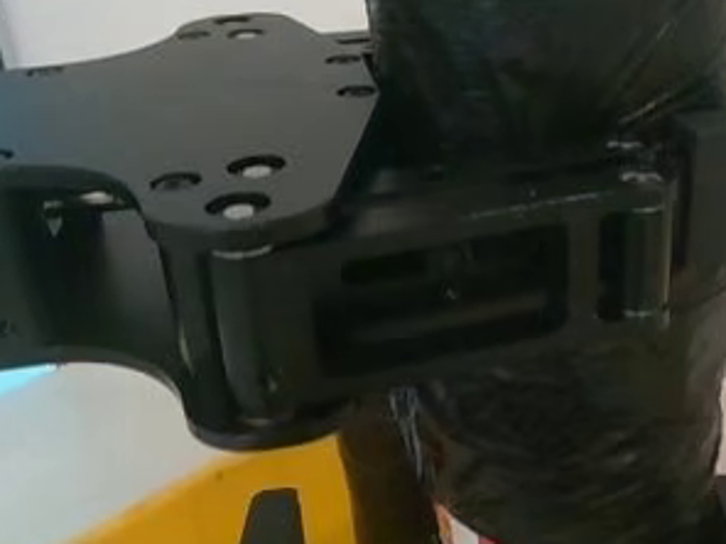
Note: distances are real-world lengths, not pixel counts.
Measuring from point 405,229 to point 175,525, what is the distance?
328 millimetres

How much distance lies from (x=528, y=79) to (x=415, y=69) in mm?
17

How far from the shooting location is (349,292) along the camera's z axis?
0.12 metres

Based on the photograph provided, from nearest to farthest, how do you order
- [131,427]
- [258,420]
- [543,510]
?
[258,420]
[543,510]
[131,427]

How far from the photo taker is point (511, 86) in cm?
13.5

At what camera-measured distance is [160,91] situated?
0.497 feet

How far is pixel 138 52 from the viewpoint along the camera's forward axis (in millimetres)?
166

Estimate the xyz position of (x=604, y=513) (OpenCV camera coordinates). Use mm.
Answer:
(37, 37, 143)

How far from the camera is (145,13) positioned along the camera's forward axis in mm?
633

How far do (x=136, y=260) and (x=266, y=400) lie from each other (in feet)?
0.12

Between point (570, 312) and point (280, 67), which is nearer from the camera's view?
point (570, 312)

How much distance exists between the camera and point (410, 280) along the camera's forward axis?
130 millimetres

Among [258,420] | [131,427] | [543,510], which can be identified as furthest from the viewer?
[131,427]

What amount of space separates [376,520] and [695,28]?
0.890 feet

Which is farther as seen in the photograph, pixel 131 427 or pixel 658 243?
pixel 131 427

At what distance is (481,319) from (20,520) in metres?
0.44

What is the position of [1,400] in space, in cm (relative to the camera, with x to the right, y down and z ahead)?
(-22.4, 8.1, 62.4)

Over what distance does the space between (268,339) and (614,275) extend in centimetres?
4.9

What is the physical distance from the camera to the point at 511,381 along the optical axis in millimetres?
143

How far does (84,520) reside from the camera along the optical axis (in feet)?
1.66

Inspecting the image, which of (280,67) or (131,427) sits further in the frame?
(131,427)

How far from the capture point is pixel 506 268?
0.13m

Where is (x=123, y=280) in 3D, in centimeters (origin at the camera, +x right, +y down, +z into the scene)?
(-3.5, 0.1, 14.5)
